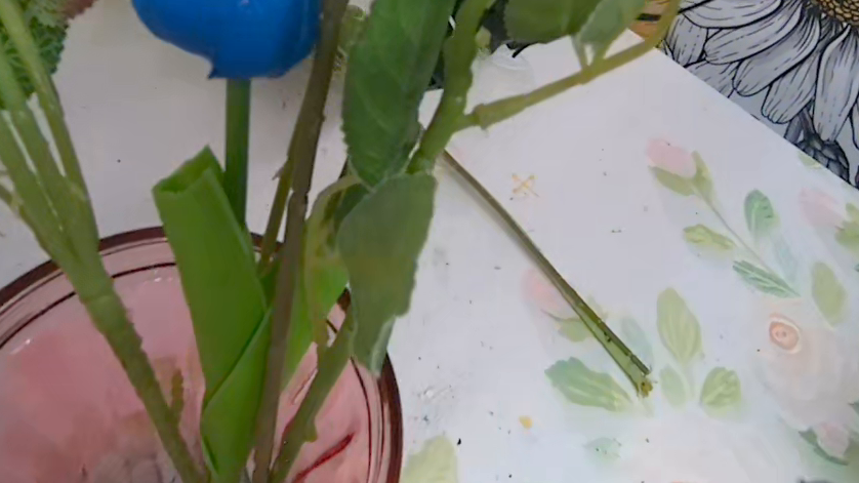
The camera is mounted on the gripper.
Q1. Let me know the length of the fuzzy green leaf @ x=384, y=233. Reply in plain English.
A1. Judging from the image, the fuzzy green leaf @ x=384, y=233 is about 3 cm long.

